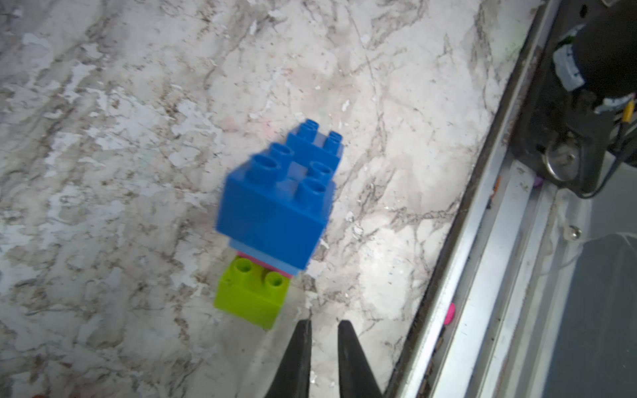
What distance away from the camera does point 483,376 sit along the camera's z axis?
0.483 ft

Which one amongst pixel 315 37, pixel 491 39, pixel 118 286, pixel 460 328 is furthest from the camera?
pixel 491 39

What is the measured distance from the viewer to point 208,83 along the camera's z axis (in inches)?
6.08

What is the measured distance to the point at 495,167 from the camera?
17.5 centimetres

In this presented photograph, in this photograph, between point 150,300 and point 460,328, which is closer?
point 150,300

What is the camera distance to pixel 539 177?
7.09 inches

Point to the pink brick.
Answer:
[265, 264]

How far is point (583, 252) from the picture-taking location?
173 mm

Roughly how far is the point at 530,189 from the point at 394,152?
4.47 inches

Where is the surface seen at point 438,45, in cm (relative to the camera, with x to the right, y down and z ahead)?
(10.0, -12.6, 19.0)

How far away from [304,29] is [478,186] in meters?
0.176

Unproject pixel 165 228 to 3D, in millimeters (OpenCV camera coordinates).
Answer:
(-94, 15, 136)

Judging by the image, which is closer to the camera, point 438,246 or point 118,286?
point 118,286

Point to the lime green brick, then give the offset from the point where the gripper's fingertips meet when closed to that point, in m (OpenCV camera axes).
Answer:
(250,300), offset (-0.033, -0.008, 0.010)

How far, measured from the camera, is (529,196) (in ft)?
0.584

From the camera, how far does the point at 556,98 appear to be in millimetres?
174

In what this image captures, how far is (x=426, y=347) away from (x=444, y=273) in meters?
0.047

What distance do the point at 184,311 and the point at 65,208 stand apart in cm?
8.9

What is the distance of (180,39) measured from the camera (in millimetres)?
157
